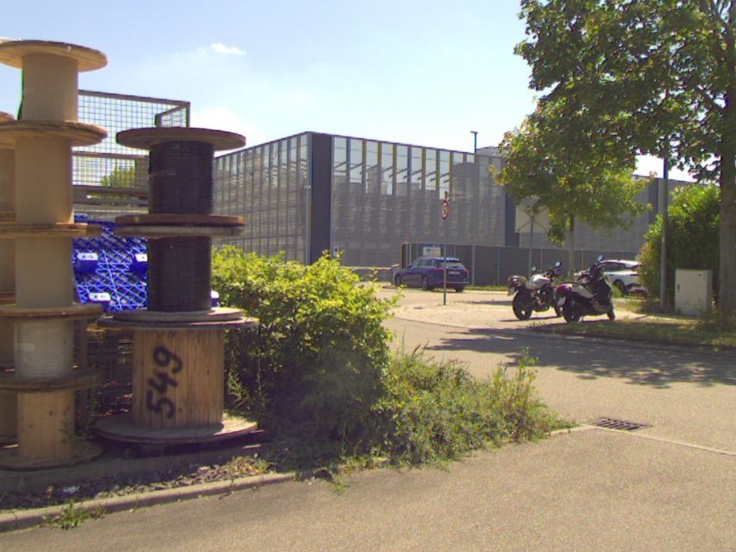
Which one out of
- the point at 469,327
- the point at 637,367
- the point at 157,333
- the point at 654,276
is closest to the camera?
the point at 157,333

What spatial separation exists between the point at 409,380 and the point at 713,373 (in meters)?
5.55

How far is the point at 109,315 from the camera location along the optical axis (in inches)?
246

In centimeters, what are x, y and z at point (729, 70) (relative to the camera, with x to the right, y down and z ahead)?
(645, -353, 1481)

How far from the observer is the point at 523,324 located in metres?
17.0

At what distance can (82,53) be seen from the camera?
5718 millimetres

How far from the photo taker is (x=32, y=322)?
5.57 meters

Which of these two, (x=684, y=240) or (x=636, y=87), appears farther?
(x=684, y=240)

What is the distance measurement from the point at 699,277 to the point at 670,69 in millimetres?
6735

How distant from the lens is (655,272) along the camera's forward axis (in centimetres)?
2188

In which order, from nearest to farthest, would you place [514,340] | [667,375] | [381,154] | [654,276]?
[667,375] → [514,340] → [654,276] → [381,154]

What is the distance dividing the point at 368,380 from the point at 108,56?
10.1ft

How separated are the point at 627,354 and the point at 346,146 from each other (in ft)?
133

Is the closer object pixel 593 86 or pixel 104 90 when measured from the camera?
pixel 104 90

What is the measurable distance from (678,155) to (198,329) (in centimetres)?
1395

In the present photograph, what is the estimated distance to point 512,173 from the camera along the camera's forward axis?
87.6 ft

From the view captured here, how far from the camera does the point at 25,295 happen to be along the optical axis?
559 cm

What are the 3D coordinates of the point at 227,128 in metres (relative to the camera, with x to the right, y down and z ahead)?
(-1.04, -1.05, 5.98)

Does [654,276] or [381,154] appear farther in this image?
[381,154]

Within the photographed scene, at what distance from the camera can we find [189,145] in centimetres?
606

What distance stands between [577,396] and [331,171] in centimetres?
4335

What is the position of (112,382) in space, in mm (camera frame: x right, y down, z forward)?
(-2229, 892, 7036)

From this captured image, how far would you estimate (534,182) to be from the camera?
26.2m
